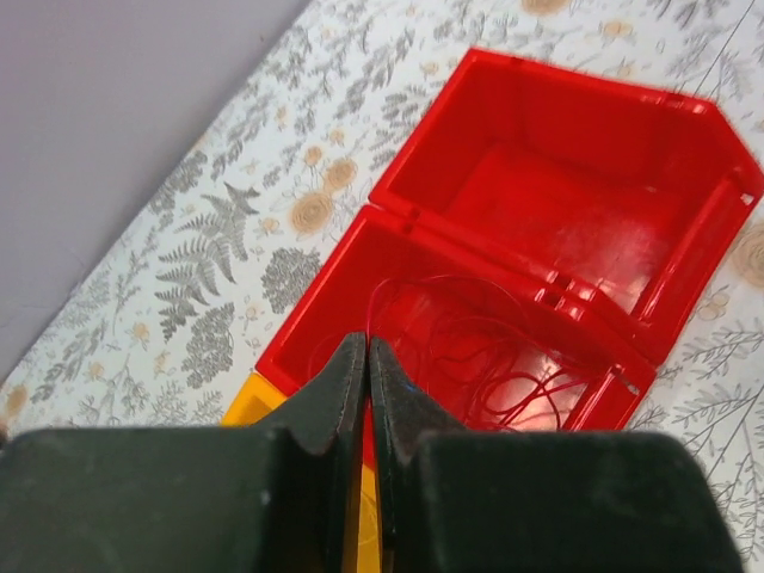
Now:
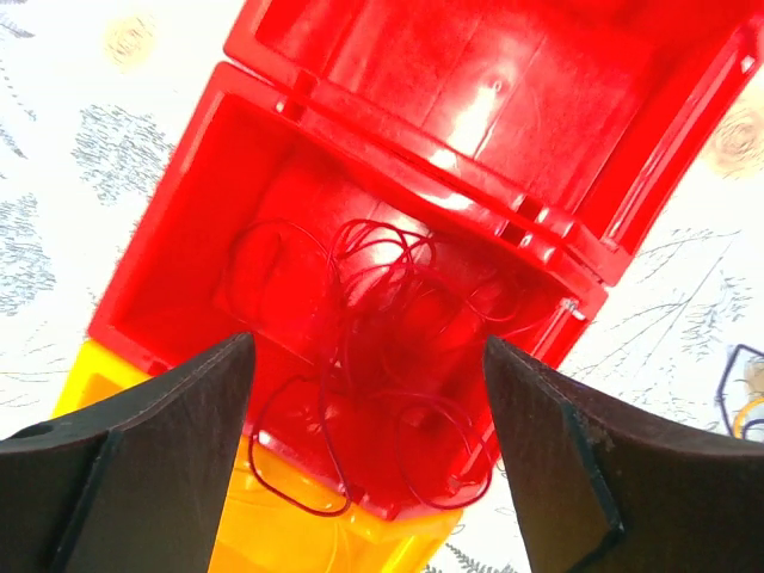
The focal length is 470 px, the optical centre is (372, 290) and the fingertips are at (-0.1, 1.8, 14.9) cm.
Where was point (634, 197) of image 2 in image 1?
[660, 290]
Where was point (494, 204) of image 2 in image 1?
[535, 278]
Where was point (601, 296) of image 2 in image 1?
[648, 372]
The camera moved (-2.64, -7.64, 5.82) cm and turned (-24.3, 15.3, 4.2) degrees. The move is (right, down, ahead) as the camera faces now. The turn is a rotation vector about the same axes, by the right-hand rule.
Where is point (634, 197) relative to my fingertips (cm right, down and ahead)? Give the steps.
Match in image 1: (660, 290)
Lens distortion: small
Without the rotation = (660, 290) rotated by (24.3, -15.3, -4.2) degrees = (518, 73)
Shift in y = 73 − 197 = -124 px
Pixels from centre = 73 − 290 = -217 px
Depth = (focal length × move down − pixels from centre × move ahead) / shift = (470 × (-7.64) − (-217) × 5.82) / (-124) = (-3590.8 − (-1262.94)) / (-124) = -2327.86 / (-124) = 18.8 cm
Right of the camera = (x − centre x) × depth / focal length = (634 − 372) × 18.8 / 470 = 10.5 cm
Down from the camera = (y − centre y) × depth / focal length = (197 − 290) × 18.8 / 470 = -3.7 cm
Offset = (right, down, depth) − fingertips = (10.5, -3.7, 18.8) − (-0.1, 1.8, 14.9) = (10.6, -5.5, 3.9) cm
Would the fingertips close on that exact spot? no
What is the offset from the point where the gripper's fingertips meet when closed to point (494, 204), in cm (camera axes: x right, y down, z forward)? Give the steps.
Match in image 1: (535, 278)
Lens distortion: small
Without the rotation = (535, 278) rotated by (24.3, -15.3, -4.2) degrees = (403, 61)
Shift in y = 61 − 204 = -143 px
Pixels from centre = 61 − 290 = -229 px
Depth = (focal length × move down − pixels from centre × move ahead) / shift = (470 × (-7.64) − (-229) × 5.82) / (-143) = (-3590.8 − (-1332.78)) / (-143) = -2258.02 / (-143) = 15.8 cm
Right of the camera = (x − centre x) × depth / focal length = (494 − 372) × 15.8 / 470 = 4.1 cm
Down from the camera = (y − centre y) × depth / focal length = (204 − 290) × 15.8 / 470 = -2.9 cm
Offset = (right, down, depth) − fingertips = (4.1, -2.9, 15.8) − (-0.1, 1.8, 14.9) = (4.2, -4.7, 0.9) cm
Would the fingertips close on that exact spot? no
